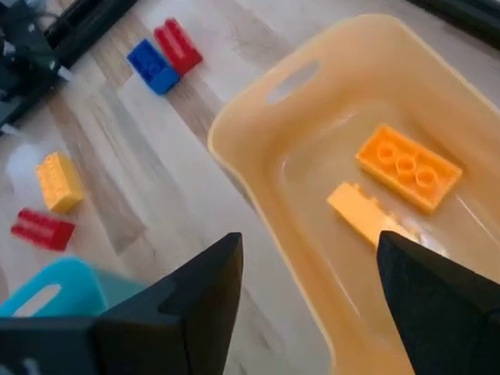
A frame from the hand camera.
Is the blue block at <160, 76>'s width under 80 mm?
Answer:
yes
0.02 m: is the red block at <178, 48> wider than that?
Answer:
yes
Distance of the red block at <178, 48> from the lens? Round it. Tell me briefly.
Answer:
Seen from the camera, the red block at <178, 48> lies at a depth of 36 cm.
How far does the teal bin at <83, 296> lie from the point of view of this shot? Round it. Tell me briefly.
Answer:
From the viewpoint of this photo, the teal bin at <83, 296> is 27 cm away.
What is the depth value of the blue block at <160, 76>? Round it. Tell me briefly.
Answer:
The estimated depth of the blue block at <160, 76> from the camera is 35 cm.
